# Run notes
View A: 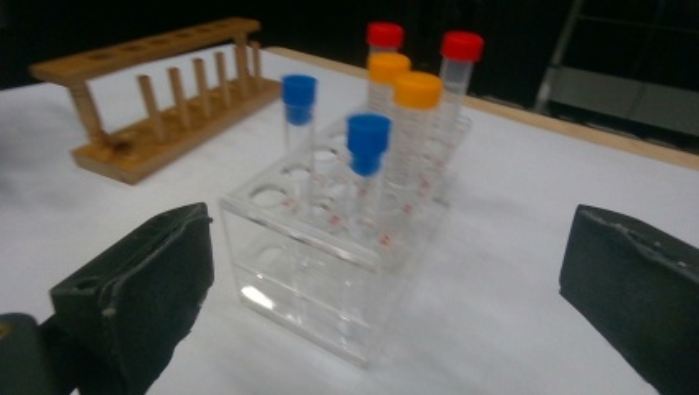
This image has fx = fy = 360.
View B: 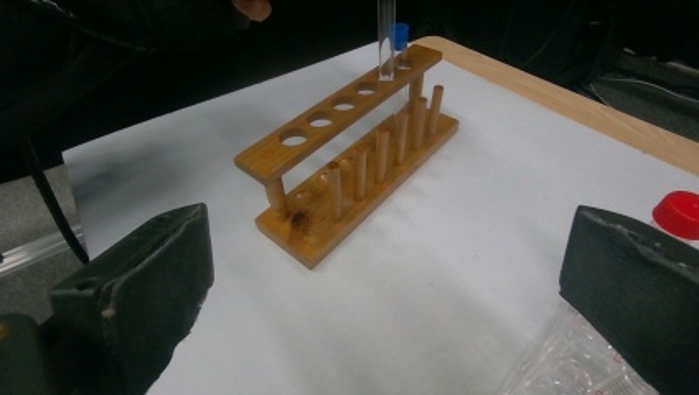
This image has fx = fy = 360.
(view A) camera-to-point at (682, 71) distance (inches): 58.4
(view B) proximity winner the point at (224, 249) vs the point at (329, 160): point at (224, 249)
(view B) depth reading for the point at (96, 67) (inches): 10.9
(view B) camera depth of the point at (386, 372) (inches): 9.1
